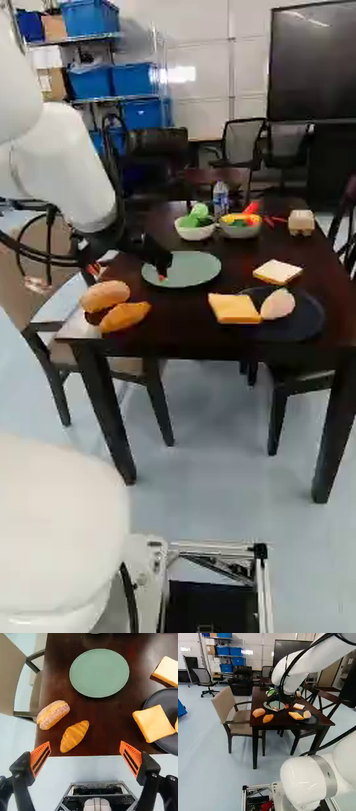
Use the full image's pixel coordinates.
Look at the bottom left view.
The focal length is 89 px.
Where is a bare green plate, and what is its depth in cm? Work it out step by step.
Location: (99, 673)
Edge pixels: (69, 673), (129, 673)
Size in pixels = 129 - 69 = 60 px
Actual size ~ 25.4 cm
Depth = focal length * actual size / size in pixels = 89 * 25.4 / 60 = 37.7 cm
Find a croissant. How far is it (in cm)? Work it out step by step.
Location: (74, 737)
Edge pixels: (60, 748), (87, 721)
Size in pixels = sqrt((87 - 60)**2 + (748 - 721)**2) = 38 px
Actual size ~ 13.6 cm
Depth = focal length * actual size / size in pixels = 89 * 13.6 / 38 = 31.9 cm
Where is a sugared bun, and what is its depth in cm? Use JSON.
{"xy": [53, 714], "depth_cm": 31.0}
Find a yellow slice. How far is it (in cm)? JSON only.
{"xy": [153, 724], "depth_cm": 29.1}
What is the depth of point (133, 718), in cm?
33.6
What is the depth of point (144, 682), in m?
0.37
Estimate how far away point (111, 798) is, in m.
0.64
